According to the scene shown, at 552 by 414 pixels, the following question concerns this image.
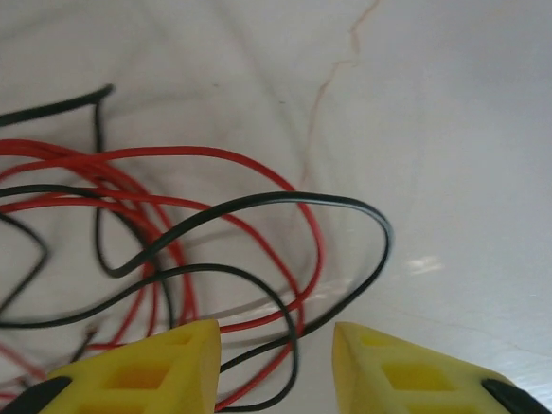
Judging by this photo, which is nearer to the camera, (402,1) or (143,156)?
(402,1)

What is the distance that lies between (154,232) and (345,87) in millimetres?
103

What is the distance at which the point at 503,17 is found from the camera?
139 mm

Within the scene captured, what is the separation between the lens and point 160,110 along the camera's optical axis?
0.511 ft

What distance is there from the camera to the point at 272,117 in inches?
6.06

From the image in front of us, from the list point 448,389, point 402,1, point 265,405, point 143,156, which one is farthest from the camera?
point 265,405

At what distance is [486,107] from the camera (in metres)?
0.148

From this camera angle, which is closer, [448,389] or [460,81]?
[448,389]

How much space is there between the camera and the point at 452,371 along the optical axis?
0.220 feet

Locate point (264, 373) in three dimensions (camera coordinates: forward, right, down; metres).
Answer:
(0.185, -0.006, 0.083)

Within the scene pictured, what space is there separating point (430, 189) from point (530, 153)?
1.64 inches

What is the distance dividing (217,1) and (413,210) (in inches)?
4.60

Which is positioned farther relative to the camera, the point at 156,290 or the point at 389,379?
the point at 156,290

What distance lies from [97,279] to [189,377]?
13.4 centimetres

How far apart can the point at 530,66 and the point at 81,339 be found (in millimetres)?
236

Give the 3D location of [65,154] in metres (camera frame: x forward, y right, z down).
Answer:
(0.160, -0.091, -0.023)

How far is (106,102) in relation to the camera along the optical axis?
15.6cm

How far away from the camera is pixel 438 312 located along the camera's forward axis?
17.2 cm

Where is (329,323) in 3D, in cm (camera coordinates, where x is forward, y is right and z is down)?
(17.7, 2.5, 5.5)

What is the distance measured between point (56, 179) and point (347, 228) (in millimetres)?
133

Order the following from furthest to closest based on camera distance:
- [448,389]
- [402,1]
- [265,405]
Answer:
[265,405], [402,1], [448,389]

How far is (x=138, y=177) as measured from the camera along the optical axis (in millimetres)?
164

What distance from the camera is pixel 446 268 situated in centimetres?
16.6
